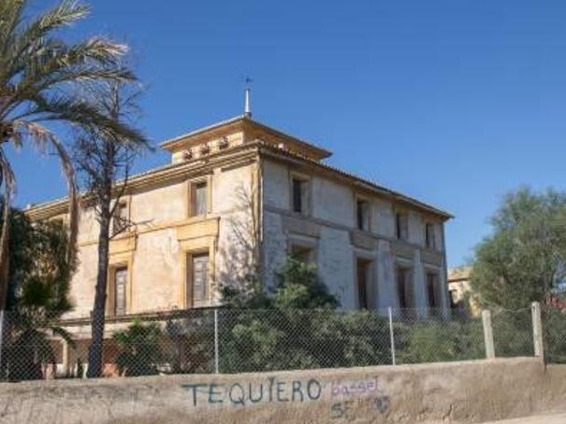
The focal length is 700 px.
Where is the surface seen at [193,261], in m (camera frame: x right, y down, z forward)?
(-3.31, 1.84, 25.91)

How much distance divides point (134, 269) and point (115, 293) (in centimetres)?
163

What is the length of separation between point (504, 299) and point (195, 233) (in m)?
14.2

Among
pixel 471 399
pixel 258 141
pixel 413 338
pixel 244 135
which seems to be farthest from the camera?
pixel 244 135

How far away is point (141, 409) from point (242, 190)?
15826 millimetres

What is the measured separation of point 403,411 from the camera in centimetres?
1082

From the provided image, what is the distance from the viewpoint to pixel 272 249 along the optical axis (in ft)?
78.8

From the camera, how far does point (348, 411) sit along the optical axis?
1036cm

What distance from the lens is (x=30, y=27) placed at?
11313 mm

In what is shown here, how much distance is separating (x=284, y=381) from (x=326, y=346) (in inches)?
170

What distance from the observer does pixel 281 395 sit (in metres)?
9.90

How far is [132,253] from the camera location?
91.1ft

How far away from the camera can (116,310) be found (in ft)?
92.5

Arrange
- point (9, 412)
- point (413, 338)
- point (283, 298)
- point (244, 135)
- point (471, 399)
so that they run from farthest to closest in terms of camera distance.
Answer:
point (244, 135)
point (283, 298)
point (413, 338)
point (471, 399)
point (9, 412)

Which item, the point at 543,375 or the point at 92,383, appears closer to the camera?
the point at 92,383

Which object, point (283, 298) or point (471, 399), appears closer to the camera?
point (471, 399)

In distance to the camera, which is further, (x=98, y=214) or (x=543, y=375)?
(x=98, y=214)

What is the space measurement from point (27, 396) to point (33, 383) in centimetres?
17

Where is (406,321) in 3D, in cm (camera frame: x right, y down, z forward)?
(251, 223, 1420)

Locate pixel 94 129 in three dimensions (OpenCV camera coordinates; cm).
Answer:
(-323, -142, 1210)

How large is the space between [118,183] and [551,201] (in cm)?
1901

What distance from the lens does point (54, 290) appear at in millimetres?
19113

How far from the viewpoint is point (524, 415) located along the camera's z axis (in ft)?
39.3
